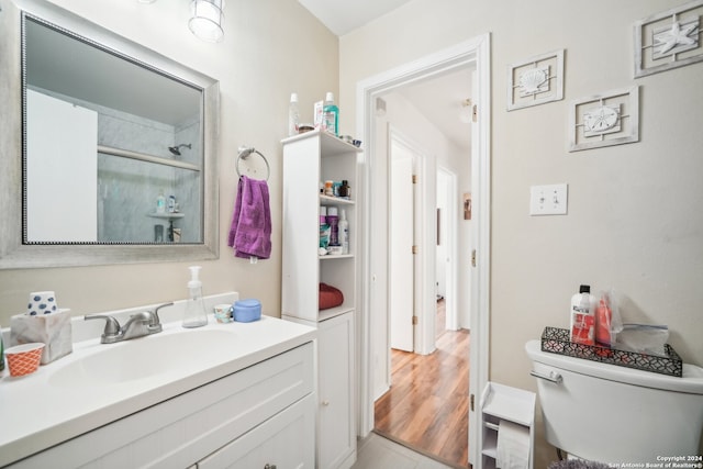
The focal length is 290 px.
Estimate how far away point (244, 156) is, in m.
1.253
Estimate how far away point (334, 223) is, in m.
1.456
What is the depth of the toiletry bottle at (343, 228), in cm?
150.2
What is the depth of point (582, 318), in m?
1.010
